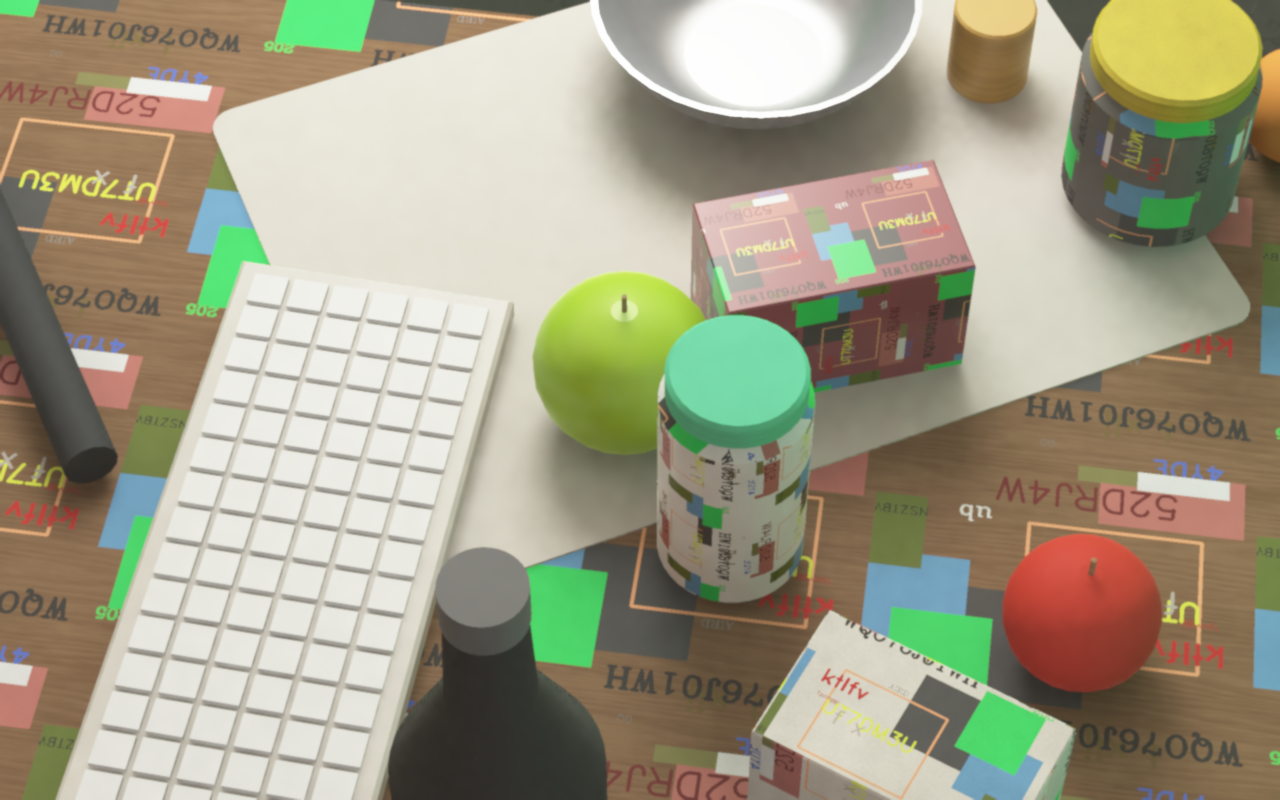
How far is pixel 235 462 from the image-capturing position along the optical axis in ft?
4.239

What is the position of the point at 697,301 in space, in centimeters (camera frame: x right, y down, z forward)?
(2.7, -4.5, 134.5)

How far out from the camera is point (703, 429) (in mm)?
1168

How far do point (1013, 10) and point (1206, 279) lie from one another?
0.530ft

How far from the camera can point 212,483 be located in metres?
1.285

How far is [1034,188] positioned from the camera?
1407 millimetres

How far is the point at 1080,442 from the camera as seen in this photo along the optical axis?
132.0 cm

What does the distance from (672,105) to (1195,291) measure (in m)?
0.262

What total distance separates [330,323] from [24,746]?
24.2cm

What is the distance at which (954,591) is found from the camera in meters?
1.274

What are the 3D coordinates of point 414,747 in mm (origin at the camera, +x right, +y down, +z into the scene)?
(-77, 118, 989)

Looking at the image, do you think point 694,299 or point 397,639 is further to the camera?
point 694,299

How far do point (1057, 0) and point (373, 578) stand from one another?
154.5cm

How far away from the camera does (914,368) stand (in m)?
1.338

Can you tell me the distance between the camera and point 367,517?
1.275 metres

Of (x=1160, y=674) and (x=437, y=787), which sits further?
(x=1160, y=674)

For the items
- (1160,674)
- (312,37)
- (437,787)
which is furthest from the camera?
(312,37)
